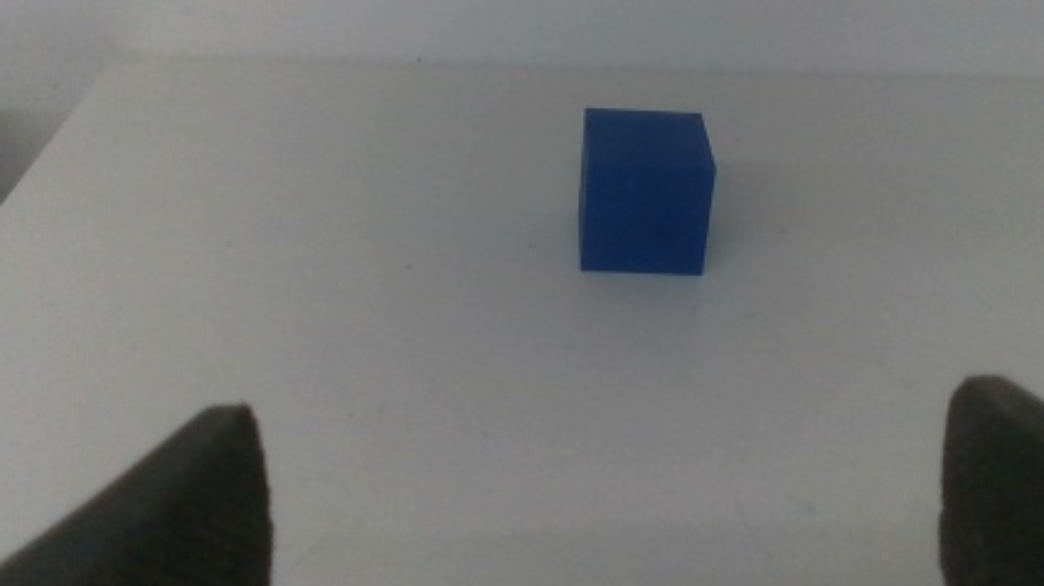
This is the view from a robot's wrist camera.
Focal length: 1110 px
Along the viewing direction, how far away is the white table at [284, 311]? [mm]
around 433 mm
Measure the width of the blue cube at [648, 188] from the image. [mm]
around 52 mm
